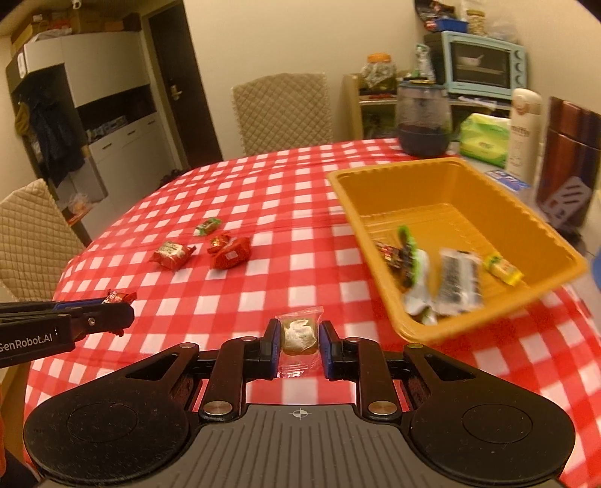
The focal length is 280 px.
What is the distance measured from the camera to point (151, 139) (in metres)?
2.50

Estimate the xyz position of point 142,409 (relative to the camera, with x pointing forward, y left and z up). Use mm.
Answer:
(51, 36, -35)

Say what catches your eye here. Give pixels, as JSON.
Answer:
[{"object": "clear-wrapped sweet", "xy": [299, 334]}]

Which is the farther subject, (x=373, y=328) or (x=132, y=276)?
(x=132, y=276)

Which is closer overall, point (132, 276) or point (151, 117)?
point (132, 276)

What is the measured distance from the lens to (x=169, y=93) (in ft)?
8.45

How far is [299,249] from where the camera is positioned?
356 mm

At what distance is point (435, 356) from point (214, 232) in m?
0.39

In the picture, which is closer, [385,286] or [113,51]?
[385,286]

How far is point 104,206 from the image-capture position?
6.281 ft

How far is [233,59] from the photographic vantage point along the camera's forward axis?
1.15 metres

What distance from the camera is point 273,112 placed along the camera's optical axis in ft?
3.70

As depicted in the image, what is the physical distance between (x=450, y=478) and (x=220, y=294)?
0.31 m

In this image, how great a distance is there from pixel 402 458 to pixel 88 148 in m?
2.55

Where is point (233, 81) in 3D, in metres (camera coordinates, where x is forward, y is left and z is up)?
(1.222, 0.344, 0.926)

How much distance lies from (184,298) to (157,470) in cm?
30.6

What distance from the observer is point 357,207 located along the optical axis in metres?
0.38

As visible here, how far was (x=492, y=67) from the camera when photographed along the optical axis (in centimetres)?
81.0
